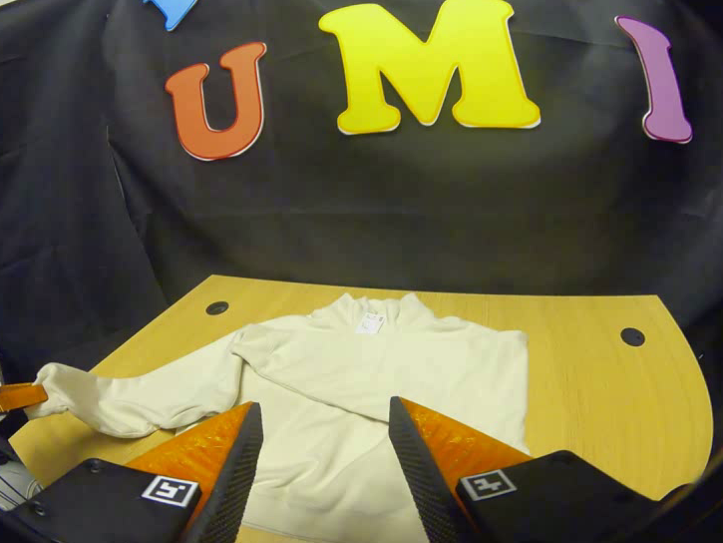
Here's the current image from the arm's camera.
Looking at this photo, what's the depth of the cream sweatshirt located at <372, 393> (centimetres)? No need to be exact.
41 cm.
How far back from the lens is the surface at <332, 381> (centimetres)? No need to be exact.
45 cm.
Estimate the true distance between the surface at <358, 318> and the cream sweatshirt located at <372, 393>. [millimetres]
208 mm.
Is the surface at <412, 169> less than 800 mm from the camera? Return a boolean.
True
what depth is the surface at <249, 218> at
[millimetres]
708 mm.
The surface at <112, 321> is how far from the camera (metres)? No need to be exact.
0.78 m.
